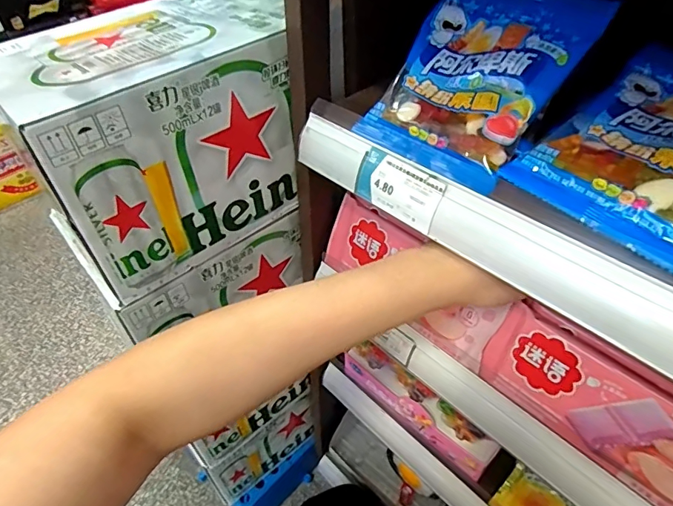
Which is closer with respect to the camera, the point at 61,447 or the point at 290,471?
the point at 61,447

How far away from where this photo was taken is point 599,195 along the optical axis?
10.57 inches

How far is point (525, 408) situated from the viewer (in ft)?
1.237

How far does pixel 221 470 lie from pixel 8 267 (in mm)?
1035

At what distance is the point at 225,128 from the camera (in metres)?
0.379

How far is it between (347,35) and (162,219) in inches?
8.91

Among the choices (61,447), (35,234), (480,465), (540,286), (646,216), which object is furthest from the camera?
(35,234)

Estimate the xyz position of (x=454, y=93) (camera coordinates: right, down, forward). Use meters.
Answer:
(0.084, -0.113, 0.333)

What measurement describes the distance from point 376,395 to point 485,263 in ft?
1.076

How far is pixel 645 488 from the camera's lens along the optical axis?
1.072 feet

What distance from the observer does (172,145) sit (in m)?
0.351

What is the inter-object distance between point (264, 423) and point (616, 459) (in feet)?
1.502

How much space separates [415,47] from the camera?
350mm

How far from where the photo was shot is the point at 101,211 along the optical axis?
1.109ft

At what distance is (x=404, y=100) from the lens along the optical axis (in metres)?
0.346

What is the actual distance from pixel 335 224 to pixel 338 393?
0.943 feet

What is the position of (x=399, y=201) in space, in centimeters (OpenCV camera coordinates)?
(4.6, -3.7, 33.6)

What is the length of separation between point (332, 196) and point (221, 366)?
0.776ft

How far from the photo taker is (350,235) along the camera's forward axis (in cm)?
47.8

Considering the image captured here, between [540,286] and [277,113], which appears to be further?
[277,113]

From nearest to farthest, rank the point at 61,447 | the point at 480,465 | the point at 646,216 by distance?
the point at 61,447
the point at 646,216
the point at 480,465

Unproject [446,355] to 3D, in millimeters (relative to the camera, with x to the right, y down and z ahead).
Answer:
(100, 94, 422)

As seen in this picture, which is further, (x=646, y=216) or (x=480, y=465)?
(x=480, y=465)
